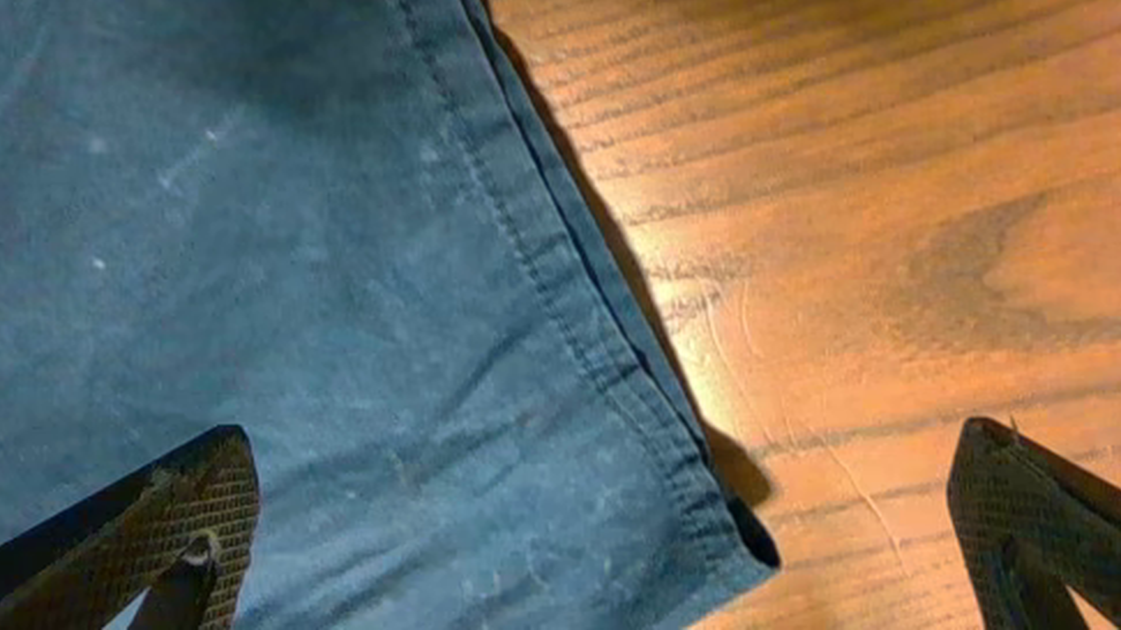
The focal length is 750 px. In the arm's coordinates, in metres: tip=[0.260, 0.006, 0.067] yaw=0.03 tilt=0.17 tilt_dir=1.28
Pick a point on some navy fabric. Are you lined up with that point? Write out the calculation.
Navy fabric: at (227, 215)
Going straight down, the gripper lands at: (580, 269)
Error right in the picture ≈ -0.079 m
Error up in the picture ≈ 0.013 m
Picture right, in the arm's axes = (cos(yaw), sin(yaw)) = (cos(0.03), sin(0.03)) = (1.000, 0.030)
Picture up, in the arm's axes = (-sin(yaw), cos(yaw)) = (-0.030, 1.000)
Move = error right · picture right + error up · picture up = -0.079 · (1.000, 0.030) + 0.013 · (-0.030, 1.000) = (-0.079, 0.011) m
Target = tip + move = (0.260, 0.006) + (-0.079, 0.011) = (0.181, 0.017) m
Distance to move = √((-0.079)² + 0.011²) = 0.080 m
Lined up (within 0.02 m)? 0.080 ≥ 0.02, so no
